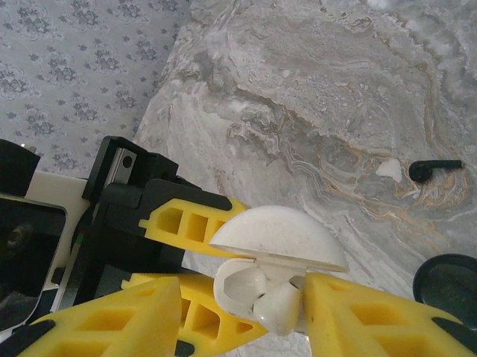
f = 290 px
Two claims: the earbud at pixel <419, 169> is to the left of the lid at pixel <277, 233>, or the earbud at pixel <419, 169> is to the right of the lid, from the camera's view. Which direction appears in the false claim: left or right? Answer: left
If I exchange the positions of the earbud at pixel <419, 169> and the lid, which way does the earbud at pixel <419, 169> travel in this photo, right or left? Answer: left
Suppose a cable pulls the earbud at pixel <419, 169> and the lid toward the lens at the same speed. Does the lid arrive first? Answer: yes
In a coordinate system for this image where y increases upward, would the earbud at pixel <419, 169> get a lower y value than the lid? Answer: no
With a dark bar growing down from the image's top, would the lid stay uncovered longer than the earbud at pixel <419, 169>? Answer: yes
